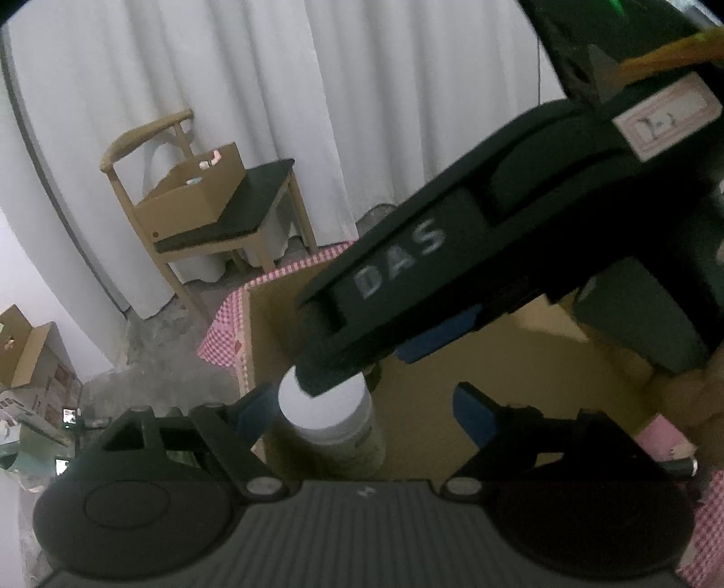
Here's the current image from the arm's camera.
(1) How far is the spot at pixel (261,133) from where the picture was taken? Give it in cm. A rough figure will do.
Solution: 104 centimeters.
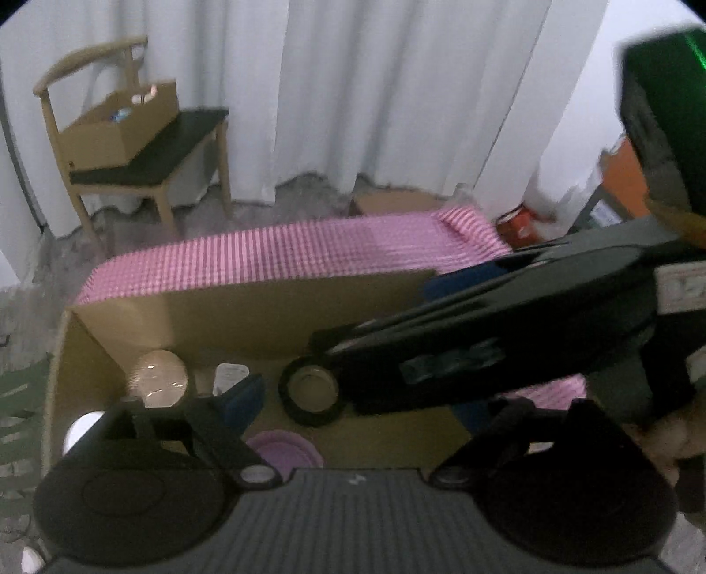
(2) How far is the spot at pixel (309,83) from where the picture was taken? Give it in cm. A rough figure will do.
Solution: 97 centimeters.
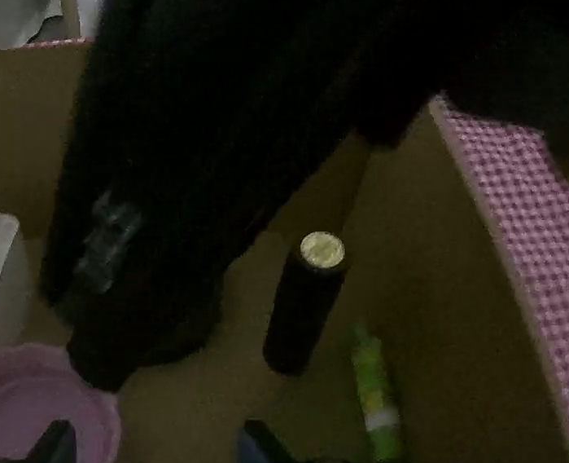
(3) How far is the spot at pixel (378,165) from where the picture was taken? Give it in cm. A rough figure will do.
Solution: 30 centimeters.
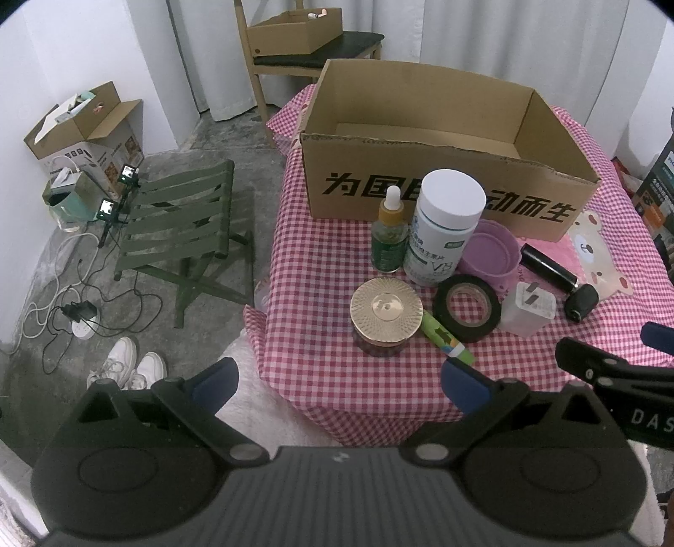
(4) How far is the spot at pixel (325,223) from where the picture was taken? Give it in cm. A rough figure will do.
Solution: 34 centimeters.
